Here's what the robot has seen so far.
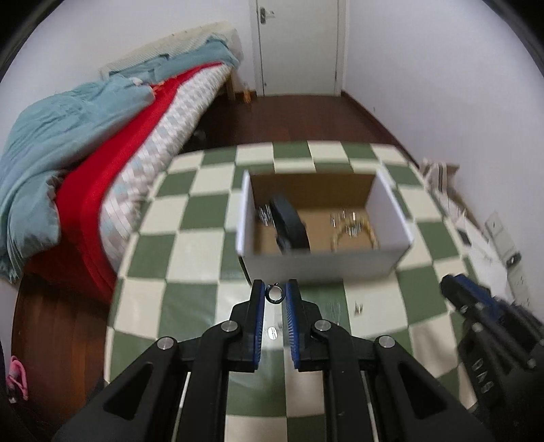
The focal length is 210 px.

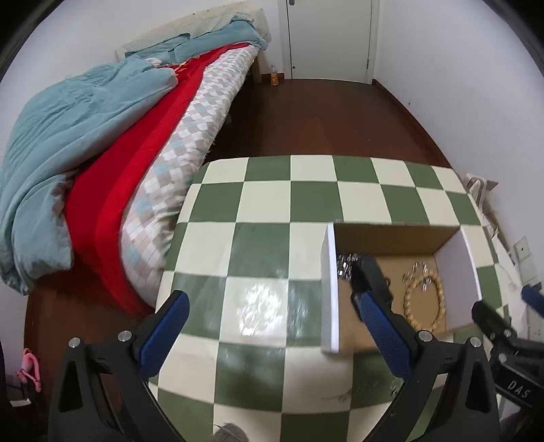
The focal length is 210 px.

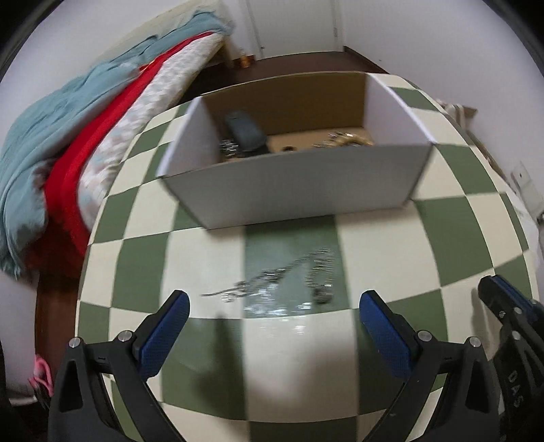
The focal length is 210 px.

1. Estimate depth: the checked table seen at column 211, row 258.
0.16 m
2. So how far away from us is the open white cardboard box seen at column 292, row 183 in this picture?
0.12 m
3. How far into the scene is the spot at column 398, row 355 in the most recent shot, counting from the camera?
0.06 m
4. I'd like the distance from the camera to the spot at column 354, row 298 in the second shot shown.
0.21 m
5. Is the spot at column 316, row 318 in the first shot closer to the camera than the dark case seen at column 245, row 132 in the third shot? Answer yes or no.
yes
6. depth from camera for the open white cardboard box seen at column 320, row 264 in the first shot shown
0.19 m
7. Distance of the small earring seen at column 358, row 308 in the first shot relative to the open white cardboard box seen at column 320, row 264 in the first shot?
0.08 m
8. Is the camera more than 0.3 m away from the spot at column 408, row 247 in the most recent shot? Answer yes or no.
no
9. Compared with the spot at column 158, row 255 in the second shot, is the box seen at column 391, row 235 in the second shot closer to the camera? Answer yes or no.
yes
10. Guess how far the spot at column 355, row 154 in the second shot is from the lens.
0.97 m
